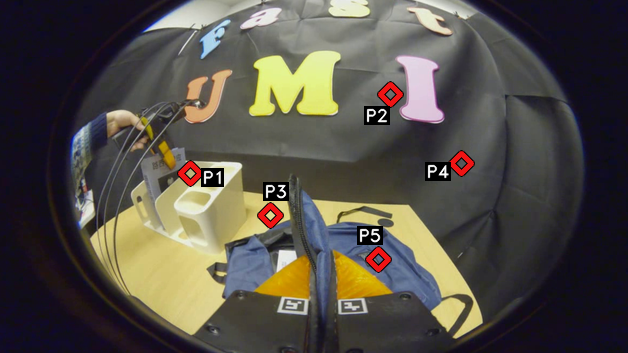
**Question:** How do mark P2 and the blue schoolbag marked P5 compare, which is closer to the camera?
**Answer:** The blue schoolbag marked P5

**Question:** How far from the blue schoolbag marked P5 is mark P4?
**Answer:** 21.1 inches

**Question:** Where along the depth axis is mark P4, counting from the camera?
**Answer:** 19.7 inches

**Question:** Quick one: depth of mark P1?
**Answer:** 18.0 inches

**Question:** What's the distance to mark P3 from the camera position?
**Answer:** 21.9 inches

